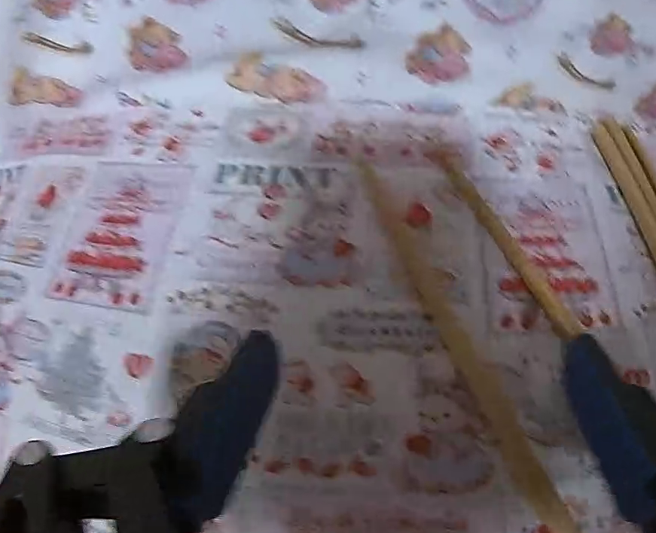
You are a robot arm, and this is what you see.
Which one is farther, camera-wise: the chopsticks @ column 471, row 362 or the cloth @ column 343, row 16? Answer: The cloth
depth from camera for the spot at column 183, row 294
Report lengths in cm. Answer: 16.6 centimeters
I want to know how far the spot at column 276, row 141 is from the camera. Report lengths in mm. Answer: 204 millimeters
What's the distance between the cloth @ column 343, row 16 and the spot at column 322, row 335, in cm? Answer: 12.9 centimeters
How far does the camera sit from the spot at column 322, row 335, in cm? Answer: 15.5 centimeters
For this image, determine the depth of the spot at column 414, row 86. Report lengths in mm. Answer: 206 millimeters
